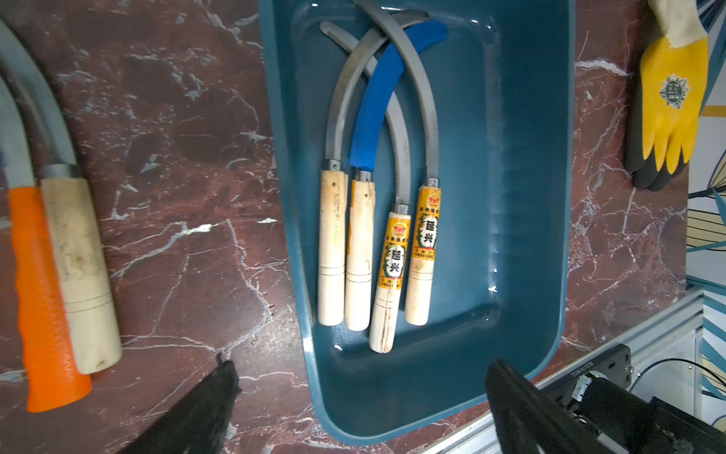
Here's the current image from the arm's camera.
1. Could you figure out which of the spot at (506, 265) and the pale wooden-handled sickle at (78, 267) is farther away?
The spot at (506, 265)
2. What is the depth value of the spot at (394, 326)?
About 24.9 cm
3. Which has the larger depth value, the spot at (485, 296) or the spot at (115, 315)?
The spot at (485, 296)
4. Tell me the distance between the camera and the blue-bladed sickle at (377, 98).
About 22.5 cm
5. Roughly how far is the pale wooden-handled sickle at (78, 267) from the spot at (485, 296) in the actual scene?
About 36.9 cm
